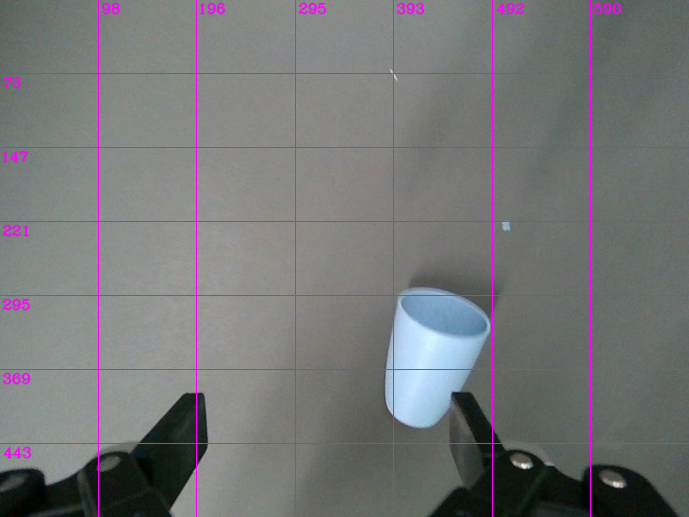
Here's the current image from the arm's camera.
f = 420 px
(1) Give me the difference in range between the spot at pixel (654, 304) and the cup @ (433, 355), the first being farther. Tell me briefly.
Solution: Close to 7.7 cm.
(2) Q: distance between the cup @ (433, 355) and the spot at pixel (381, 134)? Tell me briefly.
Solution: Somewhere around 18.3 cm.
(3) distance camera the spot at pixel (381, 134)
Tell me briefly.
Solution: Estimated at 34.6 cm.
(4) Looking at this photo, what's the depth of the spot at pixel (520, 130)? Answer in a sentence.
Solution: That's 34.4 cm.
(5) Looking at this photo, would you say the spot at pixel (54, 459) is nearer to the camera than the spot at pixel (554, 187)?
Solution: no
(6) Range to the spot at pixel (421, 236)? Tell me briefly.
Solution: About 37.1 cm.
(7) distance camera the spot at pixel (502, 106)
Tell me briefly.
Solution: 33.9 cm from the camera.
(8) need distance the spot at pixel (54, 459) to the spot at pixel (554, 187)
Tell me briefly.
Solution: Approximately 57.4 cm.
